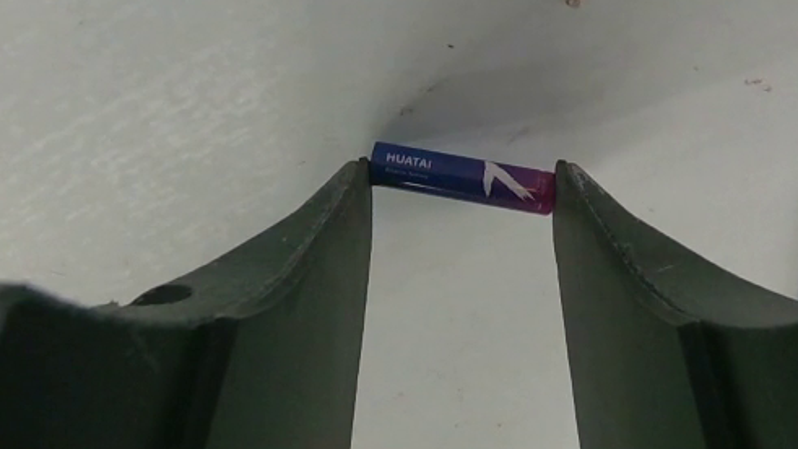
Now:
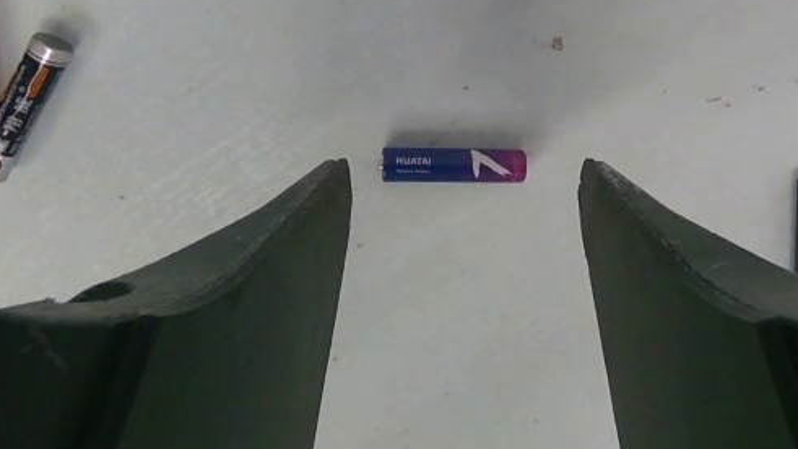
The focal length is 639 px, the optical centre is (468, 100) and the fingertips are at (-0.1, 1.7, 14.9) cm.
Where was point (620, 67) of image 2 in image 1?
[647, 34]
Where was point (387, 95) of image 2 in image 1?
[352, 48]
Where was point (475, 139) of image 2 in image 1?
[465, 120]
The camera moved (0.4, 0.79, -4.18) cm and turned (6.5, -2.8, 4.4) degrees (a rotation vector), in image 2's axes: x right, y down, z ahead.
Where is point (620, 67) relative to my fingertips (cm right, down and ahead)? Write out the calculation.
Match in image 1: (647, 34)
Lens distortion: small
With the camera's turn undone = (647, 34) rotated by (-6.5, 2.8, -4.4) degrees = (677, 91)
Parallax in x = 677 - 620 = 57 px
Pixels from centre = 677 - 468 = 209 px
Depth = (focal length * move right - pixels from centre * move ahead) / parallax = (639 * 0.4 - 209 * (-4.18)) / 57 = (255.6 - (-873.62)) / 57 = 1129.22 / 57 = 19.8 cm
Right of the camera = (x - centre x) * depth / focal length = (620 - 468) * 19.8 / 639 = 4.7 cm
Down from the camera = (y - centre y) * depth / focal length = (67 - 100) * 19.8 / 639 = -1.0 cm
Offset = (right, down, depth) - fingertips = (4.7, -1.0, 19.8) - (-0.1, 1.7, 14.9) = (4.8, -2.7, 4.9) cm
Between the fingers? no
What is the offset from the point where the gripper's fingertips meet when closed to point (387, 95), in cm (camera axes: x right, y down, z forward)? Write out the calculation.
Match in image 1: (352, 48)
Lens distortion: small
With the camera's turn undone = (352, 48) rotated by (-6.5, 2.8, -4.4) degrees = (383, 128)
Parallax in y = 128 - 95 = 33 px
Pixels from centre = 128 - 100 = 28 px
Depth = (focal length * move down - pixels from centre * move ahead) / parallax = (639 * 0.79 - 28 * (-4.18)) / 33 = (504.81 - (-117.04)) / 33 = 621.85 / 33 = 18.8 cm
Right of the camera = (x - centre x) * depth / focal length = (387 - 468) * 18.8 / 639 = -2.4 cm
Down from the camera = (y - centre y) * depth / focal length = (95 - 100) * 18.8 / 639 = -0.1 cm
Offset = (right, down, depth) - fingertips = (-2.4, -0.1, 18.8) - (-0.1, 1.7, 14.9) = (-2.3, -1.8, 3.9) cm
Between the fingers? no
